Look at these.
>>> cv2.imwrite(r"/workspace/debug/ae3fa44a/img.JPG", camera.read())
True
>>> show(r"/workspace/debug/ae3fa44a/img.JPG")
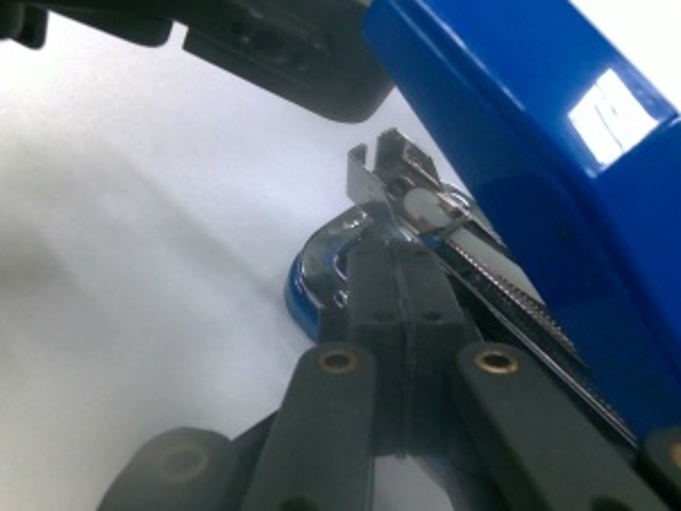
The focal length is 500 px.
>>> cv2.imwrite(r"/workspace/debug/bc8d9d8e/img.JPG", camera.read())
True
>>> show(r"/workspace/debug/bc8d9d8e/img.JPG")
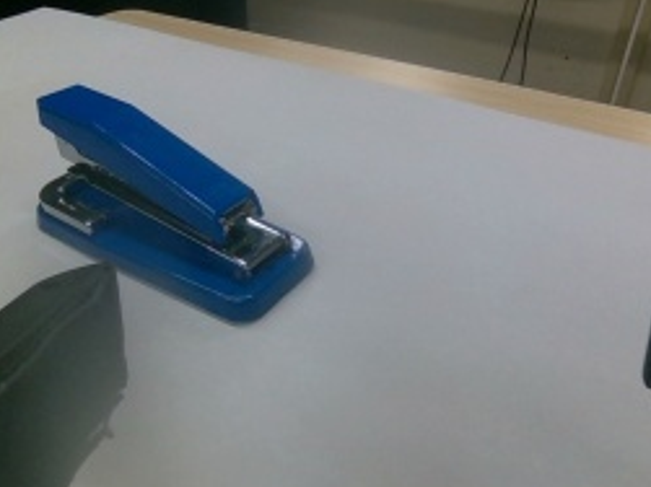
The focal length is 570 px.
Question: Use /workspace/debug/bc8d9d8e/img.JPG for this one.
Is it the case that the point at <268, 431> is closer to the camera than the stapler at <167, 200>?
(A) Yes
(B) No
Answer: (A)

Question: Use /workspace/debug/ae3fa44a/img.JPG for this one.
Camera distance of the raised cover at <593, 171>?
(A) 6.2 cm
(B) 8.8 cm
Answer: (A)

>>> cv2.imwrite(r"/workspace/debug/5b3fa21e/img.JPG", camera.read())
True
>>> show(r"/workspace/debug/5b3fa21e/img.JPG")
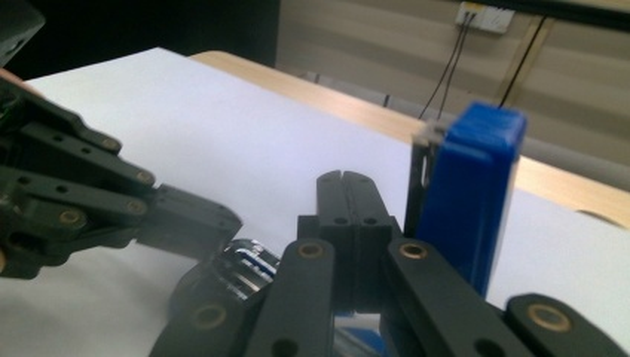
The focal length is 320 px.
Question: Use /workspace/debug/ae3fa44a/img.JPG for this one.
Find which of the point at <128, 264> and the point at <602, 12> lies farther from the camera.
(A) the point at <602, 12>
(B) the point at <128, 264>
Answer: (A)

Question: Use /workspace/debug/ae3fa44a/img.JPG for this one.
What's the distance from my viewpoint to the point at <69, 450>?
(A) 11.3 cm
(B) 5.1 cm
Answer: (A)

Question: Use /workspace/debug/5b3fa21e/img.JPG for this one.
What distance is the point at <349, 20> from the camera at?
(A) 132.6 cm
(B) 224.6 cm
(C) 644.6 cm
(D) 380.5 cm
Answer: (A)

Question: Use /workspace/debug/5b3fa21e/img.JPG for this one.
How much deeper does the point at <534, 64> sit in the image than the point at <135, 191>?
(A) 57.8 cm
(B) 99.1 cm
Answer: (B)

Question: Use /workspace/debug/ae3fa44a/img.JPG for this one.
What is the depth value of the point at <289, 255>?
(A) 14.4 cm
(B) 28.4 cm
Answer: (A)

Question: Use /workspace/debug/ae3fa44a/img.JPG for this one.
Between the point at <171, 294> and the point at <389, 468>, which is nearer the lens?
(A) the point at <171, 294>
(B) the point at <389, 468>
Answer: (B)

